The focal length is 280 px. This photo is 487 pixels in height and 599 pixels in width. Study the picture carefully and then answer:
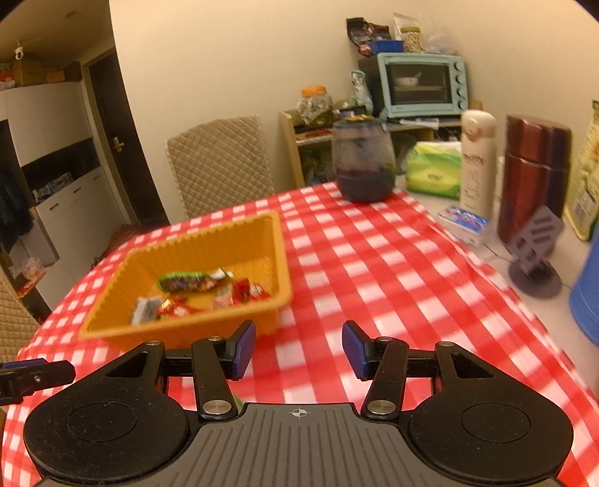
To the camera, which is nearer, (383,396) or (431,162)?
(383,396)

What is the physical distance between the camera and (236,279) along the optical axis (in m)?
0.416

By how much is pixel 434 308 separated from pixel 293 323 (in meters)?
0.167

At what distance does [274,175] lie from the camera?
143.7cm

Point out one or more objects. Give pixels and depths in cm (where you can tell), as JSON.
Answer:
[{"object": "grey phone stand", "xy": [535, 243], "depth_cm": 25.6}, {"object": "dark jar", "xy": [363, 161], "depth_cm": 49.9}, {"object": "green tissue pack", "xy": [434, 169], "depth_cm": 51.9}, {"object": "brown canister", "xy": [535, 172]}, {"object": "white flask", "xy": [477, 161], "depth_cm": 37.4}, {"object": "packets", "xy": [187, 282], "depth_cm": 39.3}]

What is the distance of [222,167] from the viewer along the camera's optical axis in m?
1.165

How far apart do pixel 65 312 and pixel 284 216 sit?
0.526m

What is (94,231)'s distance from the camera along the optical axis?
7.532 feet

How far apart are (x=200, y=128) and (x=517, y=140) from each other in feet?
3.816

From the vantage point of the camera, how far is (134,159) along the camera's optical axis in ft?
8.834

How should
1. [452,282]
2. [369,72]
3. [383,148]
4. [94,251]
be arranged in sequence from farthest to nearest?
[94,251], [369,72], [383,148], [452,282]

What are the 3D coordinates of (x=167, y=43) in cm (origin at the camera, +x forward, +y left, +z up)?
(99.0, 67.4, 110.4)

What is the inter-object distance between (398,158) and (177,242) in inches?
47.83

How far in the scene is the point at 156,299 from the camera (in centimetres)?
38.3

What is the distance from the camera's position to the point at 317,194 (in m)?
0.630

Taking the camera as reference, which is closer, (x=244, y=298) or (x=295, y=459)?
(x=295, y=459)

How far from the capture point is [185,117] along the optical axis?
4.001 feet

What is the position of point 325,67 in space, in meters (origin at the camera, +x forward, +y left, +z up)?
(1.176, -0.137, 0.973)
